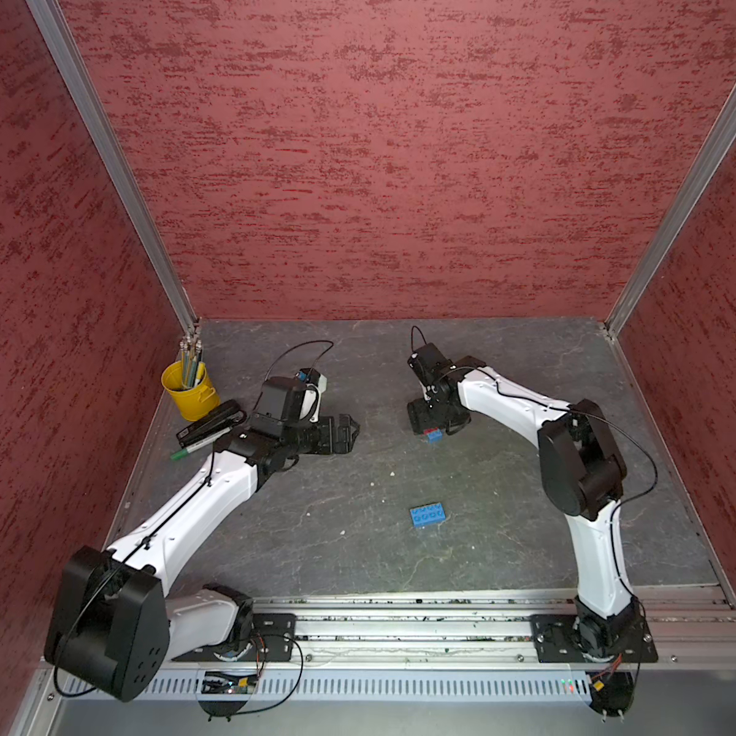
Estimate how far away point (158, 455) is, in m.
0.997
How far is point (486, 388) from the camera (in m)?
0.673
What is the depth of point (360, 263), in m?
1.111
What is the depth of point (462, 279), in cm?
114.5
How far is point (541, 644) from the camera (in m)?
0.748
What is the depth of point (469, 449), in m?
0.994
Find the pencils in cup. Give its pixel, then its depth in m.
(192, 364), 0.955 m
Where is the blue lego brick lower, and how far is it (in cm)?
(431, 513), 88.1 cm
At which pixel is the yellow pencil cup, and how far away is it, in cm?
(194, 403), 98.2 cm
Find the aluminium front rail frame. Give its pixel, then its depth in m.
(365, 663), 0.736 m
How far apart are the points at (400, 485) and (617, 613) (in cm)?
43.6
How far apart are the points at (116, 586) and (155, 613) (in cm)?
6.3
